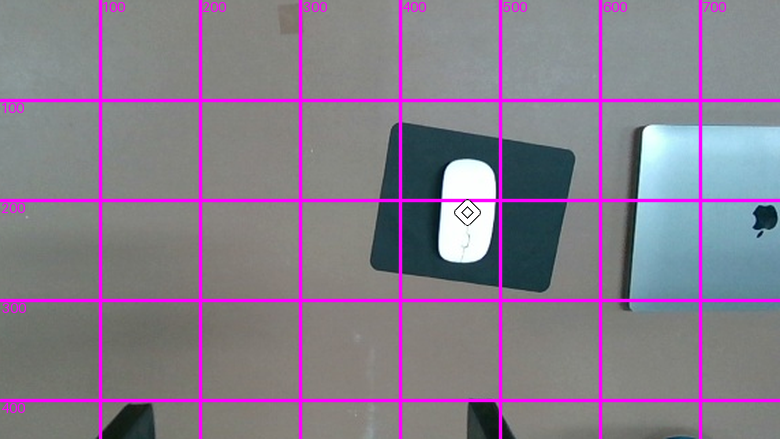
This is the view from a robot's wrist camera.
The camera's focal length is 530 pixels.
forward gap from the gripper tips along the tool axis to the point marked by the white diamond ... 41.1 cm.
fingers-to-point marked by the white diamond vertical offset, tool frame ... 2.5 cm up.
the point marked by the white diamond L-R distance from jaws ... 14.0 cm to the right.
